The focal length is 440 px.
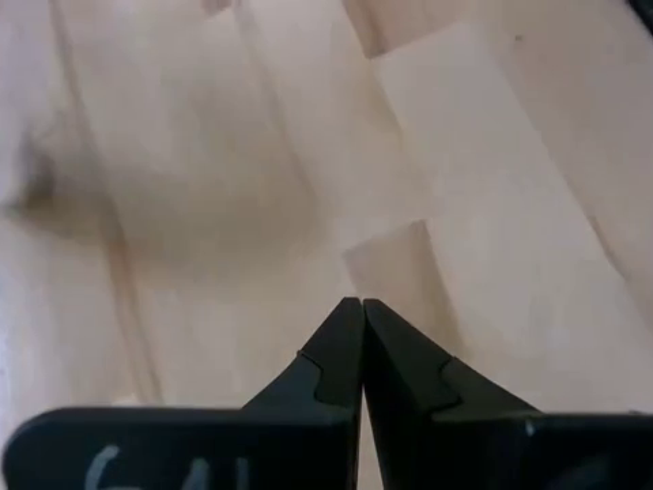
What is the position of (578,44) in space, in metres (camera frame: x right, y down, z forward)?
(0.095, -0.076, 0.165)

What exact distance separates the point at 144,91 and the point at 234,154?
5.8cm

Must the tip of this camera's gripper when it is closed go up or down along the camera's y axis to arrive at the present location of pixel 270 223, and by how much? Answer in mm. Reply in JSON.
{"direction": "up", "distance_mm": 28}

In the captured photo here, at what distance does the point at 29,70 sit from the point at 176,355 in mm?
167

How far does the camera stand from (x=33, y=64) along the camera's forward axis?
0.22 m

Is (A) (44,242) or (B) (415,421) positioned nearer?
(B) (415,421)

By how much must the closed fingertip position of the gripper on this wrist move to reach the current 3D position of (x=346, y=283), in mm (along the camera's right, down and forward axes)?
(-3, -6, 53)

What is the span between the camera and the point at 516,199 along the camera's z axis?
6.16 inches

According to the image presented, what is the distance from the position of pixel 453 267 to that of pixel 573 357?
0.156 feet

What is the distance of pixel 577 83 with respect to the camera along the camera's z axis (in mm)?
162

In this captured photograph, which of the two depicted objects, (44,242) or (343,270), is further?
(44,242)

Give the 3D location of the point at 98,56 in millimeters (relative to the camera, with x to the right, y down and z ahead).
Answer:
(-110, -91, 212)

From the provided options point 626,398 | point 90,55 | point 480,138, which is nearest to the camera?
point 626,398

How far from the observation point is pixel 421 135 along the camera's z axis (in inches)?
6.66

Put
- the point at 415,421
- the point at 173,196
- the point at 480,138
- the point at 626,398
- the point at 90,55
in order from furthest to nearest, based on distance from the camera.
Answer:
1. the point at 90,55
2. the point at 173,196
3. the point at 480,138
4. the point at 626,398
5. the point at 415,421

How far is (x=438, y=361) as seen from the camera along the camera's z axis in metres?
0.07

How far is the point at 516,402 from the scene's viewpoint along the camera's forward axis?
6.1cm

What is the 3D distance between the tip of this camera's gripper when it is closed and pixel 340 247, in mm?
60

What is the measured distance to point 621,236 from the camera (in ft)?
0.48

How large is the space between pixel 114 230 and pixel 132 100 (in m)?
0.06

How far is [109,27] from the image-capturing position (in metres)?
0.21

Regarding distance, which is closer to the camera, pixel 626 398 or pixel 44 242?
pixel 626 398

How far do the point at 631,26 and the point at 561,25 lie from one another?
0.95 inches

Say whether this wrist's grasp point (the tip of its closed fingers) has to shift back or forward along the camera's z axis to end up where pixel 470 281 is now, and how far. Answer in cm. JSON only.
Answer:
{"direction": "forward", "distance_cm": 4.4}

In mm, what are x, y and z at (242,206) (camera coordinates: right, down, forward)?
(-34, -16, 178)

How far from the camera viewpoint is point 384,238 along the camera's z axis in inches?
6.41

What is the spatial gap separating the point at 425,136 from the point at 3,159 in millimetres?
196
